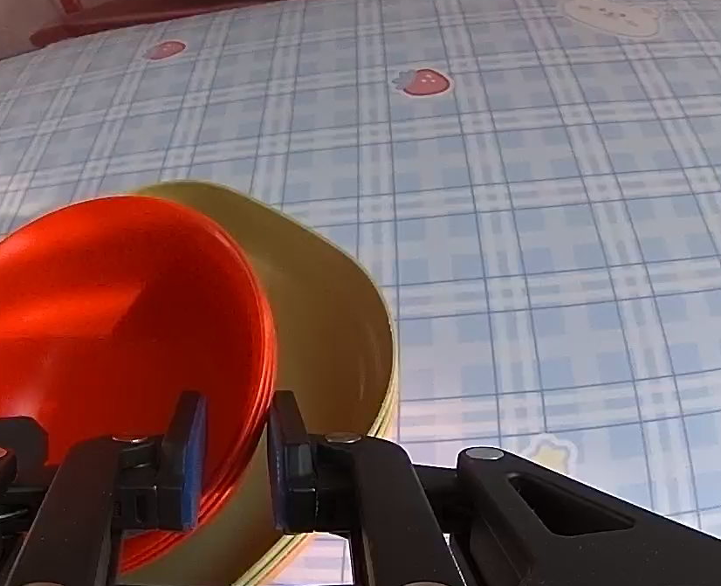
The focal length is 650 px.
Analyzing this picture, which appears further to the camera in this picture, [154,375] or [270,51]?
[270,51]

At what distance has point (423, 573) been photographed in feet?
0.21

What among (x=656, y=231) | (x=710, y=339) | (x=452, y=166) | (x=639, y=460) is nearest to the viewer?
(x=639, y=460)

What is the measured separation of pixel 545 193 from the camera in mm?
283

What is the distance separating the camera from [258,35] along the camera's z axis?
0.40 metres

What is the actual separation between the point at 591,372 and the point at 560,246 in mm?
59

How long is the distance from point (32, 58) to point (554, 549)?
1.687ft

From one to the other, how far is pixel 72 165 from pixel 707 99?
35.8 cm

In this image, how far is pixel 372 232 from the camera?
0.28 m

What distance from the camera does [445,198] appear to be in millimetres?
290

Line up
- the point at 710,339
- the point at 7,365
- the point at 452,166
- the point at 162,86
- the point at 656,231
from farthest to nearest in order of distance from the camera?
1. the point at 162,86
2. the point at 452,166
3. the point at 656,231
4. the point at 710,339
5. the point at 7,365

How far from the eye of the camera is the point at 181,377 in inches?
6.95

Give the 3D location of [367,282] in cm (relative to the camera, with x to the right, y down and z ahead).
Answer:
(0.2, -0.3, 20.2)

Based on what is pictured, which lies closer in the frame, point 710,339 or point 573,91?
point 710,339

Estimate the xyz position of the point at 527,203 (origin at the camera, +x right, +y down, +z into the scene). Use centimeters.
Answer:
(7.5, -3.8, 28.1)

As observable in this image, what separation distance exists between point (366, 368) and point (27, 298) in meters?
0.11

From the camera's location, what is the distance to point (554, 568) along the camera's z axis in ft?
0.21

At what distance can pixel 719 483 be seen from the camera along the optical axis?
0.646 ft

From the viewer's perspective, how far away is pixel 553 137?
0.994ft

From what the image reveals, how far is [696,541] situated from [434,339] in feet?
0.60

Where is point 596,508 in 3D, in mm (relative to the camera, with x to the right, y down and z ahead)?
(32, 28, 78)

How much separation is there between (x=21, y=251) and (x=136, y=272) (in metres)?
0.04

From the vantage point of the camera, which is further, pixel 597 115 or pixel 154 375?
pixel 597 115
